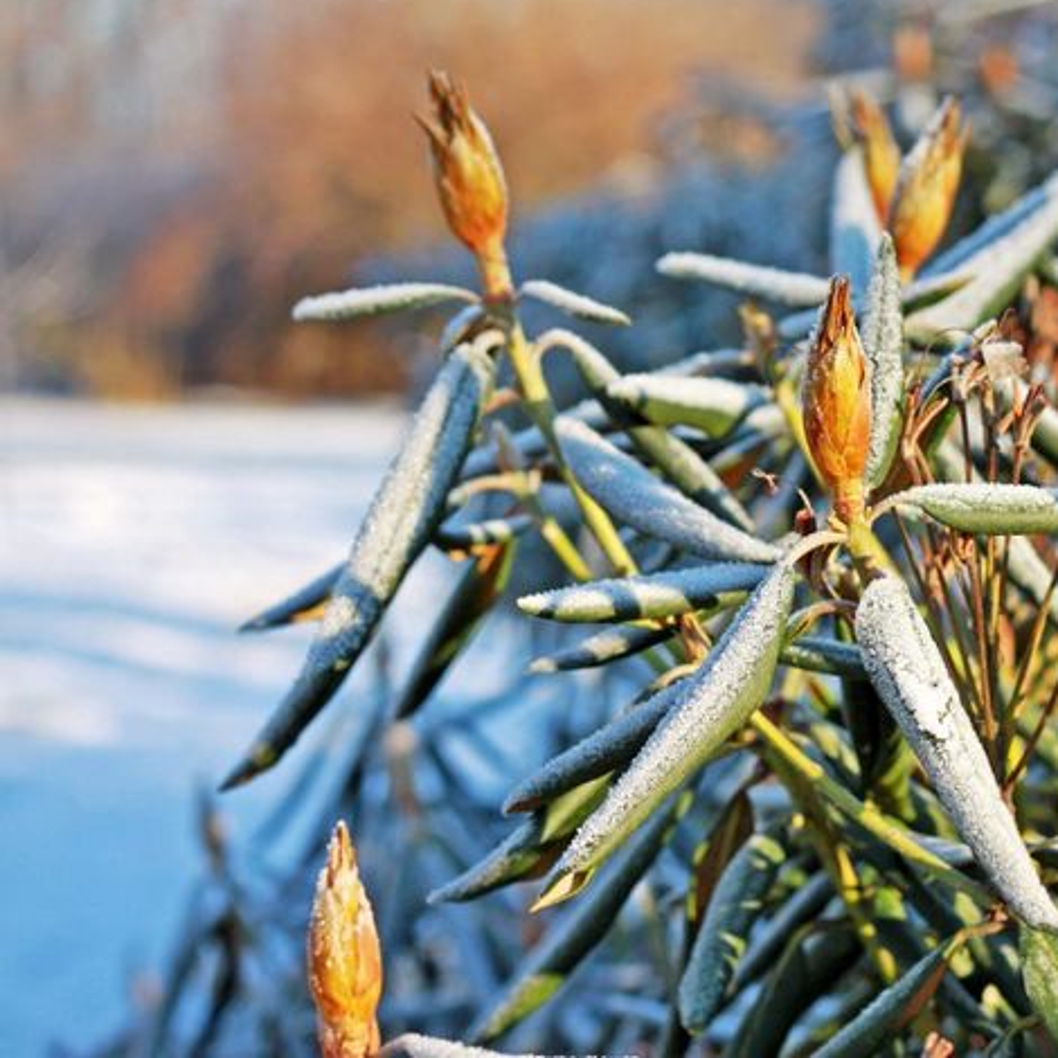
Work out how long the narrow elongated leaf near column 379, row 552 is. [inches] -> 3.6 inches.
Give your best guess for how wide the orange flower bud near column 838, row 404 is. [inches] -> 0.4 inches.
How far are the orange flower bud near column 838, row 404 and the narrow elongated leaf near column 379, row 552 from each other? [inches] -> 4.5 inches.
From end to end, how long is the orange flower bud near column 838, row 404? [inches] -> 1.5 inches.
